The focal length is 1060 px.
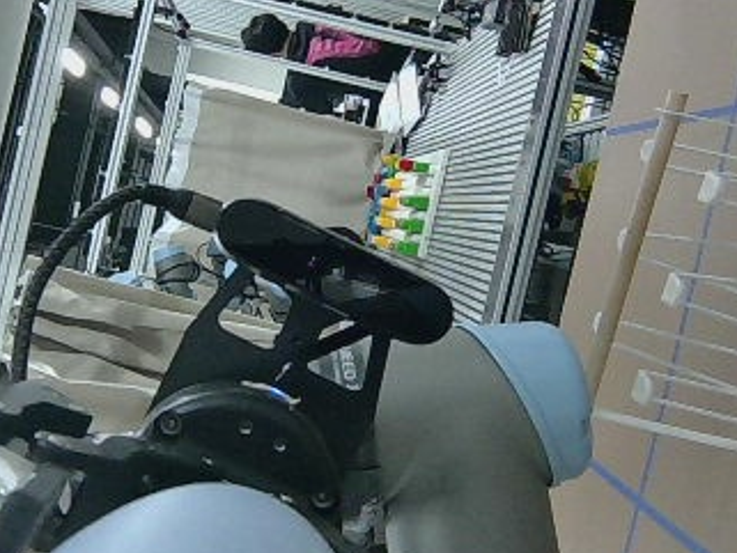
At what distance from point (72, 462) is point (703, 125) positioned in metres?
0.94

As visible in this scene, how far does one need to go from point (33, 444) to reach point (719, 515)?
74.1cm

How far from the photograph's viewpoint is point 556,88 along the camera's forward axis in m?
2.05

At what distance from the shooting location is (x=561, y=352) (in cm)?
51.1

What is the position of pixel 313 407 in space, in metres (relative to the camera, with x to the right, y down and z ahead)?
(-0.020, 0.047, 0.378)

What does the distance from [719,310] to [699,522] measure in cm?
19.2

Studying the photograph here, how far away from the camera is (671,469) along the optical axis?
3.361ft

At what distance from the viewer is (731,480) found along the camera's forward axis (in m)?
0.91

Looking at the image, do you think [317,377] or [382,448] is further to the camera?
[382,448]

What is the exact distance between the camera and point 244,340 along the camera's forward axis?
14.78 inches

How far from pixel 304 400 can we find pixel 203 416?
4.4cm

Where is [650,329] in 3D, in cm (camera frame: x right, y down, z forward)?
(29.4, 5.5, 112.7)

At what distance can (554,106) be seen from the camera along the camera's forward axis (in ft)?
6.75

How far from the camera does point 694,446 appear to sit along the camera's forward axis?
99.1 centimetres

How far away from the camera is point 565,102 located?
2066 mm

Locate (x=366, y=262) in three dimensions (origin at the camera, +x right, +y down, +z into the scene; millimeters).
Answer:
(-1, -5, 366)

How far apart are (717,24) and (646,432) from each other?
0.44 meters

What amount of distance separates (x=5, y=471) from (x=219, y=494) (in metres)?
0.15

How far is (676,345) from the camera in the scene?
1.08 m
